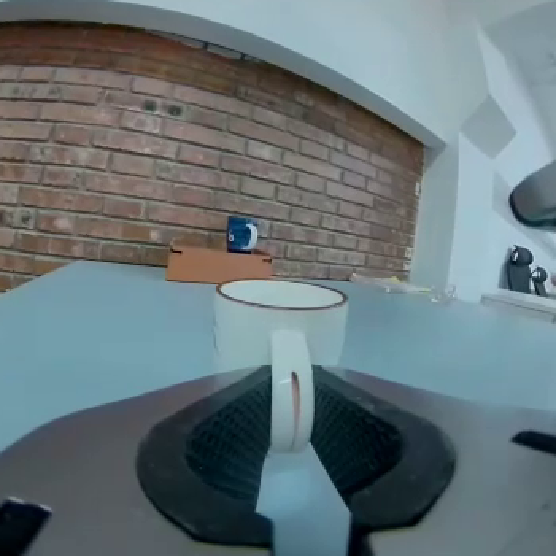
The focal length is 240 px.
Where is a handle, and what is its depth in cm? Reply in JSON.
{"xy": [291, 421], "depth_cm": 9.1}
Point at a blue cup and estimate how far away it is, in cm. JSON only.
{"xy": [242, 231], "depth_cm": 55.0}
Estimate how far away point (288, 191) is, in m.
0.745
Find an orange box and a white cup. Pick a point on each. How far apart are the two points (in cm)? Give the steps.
Orange box: pixel (200, 266), depth ≈ 50.7 cm
White cup: pixel (285, 324), depth ≈ 11.2 cm
Difference in the image plane ≈ 18.0 cm
Depth difference = 50.7 − 11.2 = 39.5 cm
Total distance = √(difference in the image plane² + depth difference²) = √(18.0² + 39.5²) = 43.4 cm
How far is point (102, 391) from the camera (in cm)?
13.6
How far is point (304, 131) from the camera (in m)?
0.745
